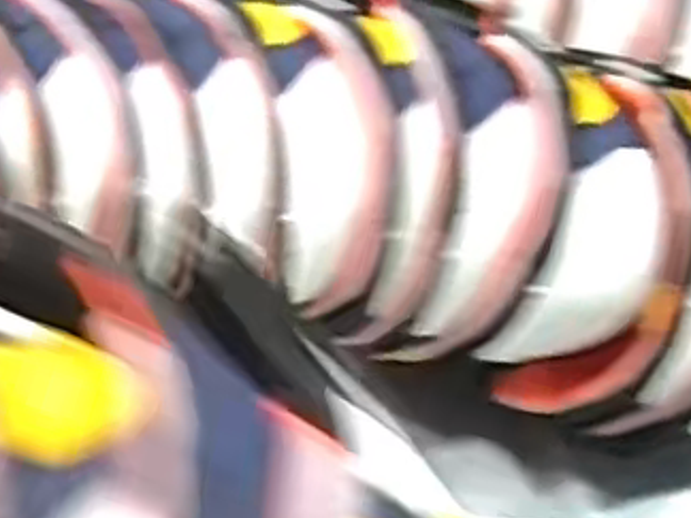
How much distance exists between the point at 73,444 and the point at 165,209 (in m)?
0.229

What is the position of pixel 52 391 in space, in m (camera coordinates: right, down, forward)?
(-0.058, 0.026, 0.233)

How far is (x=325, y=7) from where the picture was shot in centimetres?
46.1

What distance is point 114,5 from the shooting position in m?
0.458

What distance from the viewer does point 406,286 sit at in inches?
18.60

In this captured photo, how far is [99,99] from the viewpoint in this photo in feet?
1.466

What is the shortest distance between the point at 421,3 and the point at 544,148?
2.98 inches

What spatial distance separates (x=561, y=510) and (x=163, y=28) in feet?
0.850

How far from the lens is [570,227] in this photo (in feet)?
1.470

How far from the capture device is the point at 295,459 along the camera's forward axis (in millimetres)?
229

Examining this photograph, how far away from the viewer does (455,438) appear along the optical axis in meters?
0.528

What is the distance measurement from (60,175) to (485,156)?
16.0 cm

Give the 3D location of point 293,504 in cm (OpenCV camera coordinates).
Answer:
(-1.0, 4.5, 22.5)

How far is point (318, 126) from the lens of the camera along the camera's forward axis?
45.1 cm

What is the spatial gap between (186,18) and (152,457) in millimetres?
266

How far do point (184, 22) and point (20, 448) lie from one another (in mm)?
268

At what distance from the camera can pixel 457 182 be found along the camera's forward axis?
0.447 m

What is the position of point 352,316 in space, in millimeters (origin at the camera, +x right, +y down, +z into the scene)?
(2, 23, 492)
